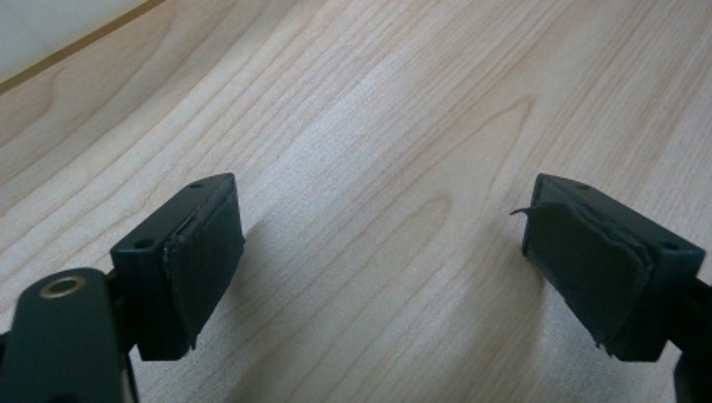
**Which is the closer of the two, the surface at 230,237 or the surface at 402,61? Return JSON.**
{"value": "surface at 230,237"}

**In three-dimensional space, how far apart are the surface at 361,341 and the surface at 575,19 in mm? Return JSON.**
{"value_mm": 143}

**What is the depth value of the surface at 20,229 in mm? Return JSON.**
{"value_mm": 104}

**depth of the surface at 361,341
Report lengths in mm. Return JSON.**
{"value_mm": 92}

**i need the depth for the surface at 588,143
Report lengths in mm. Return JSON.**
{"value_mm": 116}

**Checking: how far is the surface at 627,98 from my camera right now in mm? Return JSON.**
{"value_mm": 124}

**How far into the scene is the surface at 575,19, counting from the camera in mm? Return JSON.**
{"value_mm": 140}

